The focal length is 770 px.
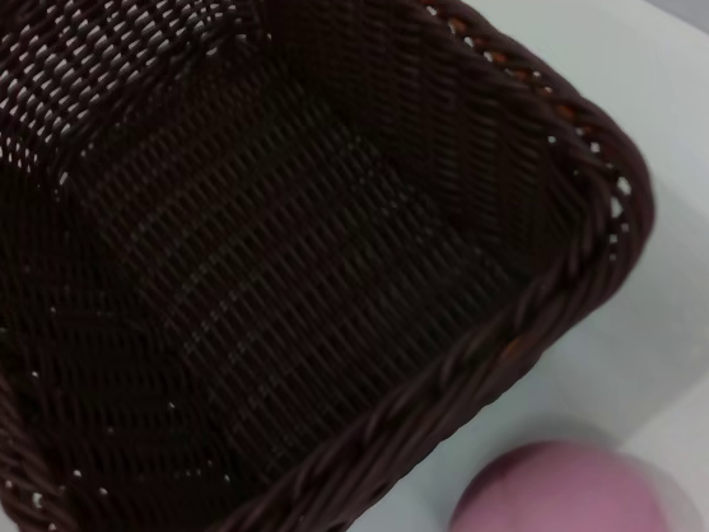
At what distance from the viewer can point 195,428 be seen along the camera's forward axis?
0.30m

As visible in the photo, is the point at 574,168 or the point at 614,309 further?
the point at 614,309

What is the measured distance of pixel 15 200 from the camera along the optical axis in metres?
0.35

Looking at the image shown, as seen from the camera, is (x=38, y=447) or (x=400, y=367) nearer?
(x=38, y=447)

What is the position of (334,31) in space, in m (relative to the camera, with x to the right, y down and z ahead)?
(-0.009, -0.101, 0.333)

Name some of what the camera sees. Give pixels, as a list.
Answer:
- peach (560, 518)

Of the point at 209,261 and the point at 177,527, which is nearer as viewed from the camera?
the point at 177,527

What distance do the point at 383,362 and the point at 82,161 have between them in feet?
0.66

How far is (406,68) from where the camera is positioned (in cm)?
29.2

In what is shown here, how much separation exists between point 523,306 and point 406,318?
0.392ft

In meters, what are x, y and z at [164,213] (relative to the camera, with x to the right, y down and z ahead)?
(-0.091, -0.025, 0.370)

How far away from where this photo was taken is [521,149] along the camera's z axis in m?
0.26

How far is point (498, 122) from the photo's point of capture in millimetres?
261

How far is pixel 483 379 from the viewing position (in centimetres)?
19.2

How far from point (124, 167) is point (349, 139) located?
4.61 inches

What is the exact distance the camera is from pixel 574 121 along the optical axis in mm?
232

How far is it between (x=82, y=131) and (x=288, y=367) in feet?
0.58

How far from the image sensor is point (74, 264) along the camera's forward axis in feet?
1.12
